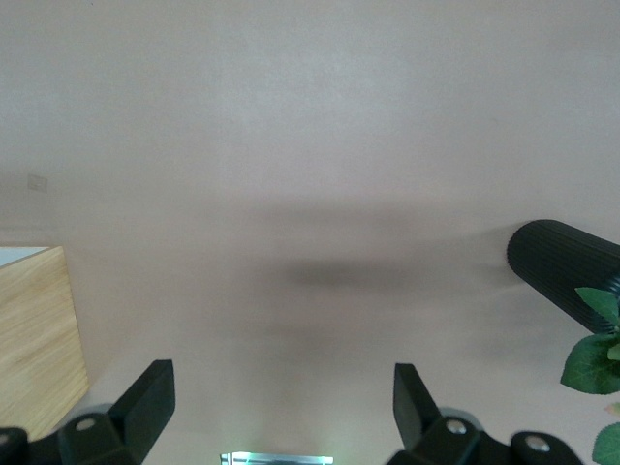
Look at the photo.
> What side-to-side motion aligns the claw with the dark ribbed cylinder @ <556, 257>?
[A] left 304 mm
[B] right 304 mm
[B] right 304 mm
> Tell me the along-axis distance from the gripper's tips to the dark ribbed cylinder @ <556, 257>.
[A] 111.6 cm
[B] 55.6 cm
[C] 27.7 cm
[C] 27.7 cm
